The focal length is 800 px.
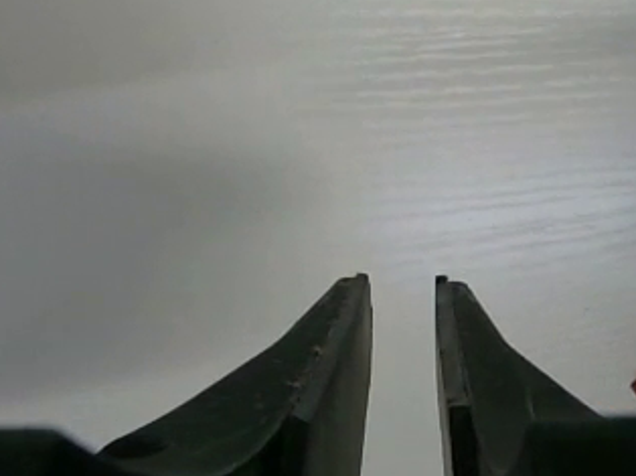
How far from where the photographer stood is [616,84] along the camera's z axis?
0.696 feet

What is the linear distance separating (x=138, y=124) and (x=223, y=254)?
0.133 ft

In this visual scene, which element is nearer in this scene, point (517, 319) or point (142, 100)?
point (142, 100)

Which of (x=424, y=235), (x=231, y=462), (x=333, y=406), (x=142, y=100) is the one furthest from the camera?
(x=424, y=235)

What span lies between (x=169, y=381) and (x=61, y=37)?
3.82 inches

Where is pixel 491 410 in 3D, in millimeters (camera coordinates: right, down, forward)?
(18, 18, 82)

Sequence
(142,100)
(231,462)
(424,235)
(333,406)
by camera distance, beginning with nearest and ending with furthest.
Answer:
(231,462)
(333,406)
(142,100)
(424,235)

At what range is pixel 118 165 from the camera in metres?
0.20

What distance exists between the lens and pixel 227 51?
0.637ft

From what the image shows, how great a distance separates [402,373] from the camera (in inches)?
9.53

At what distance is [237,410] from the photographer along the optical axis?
0.286 feet

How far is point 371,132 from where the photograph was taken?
0.21 meters

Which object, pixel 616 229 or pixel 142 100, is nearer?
pixel 142 100

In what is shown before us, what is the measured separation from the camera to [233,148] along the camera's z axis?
0.20 meters

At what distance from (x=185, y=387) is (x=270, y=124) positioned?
8.0 cm

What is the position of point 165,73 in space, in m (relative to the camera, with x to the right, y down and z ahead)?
(-0.036, -0.039, 0.194)

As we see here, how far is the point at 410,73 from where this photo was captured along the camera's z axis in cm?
20.3

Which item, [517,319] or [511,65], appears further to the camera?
[517,319]

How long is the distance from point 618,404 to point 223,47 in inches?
6.85

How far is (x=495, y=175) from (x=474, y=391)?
0.456 ft

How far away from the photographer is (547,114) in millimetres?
213

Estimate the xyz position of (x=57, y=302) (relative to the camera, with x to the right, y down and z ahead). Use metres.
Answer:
(-0.065, 0.016, 0.215)

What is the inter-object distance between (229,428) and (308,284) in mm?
143
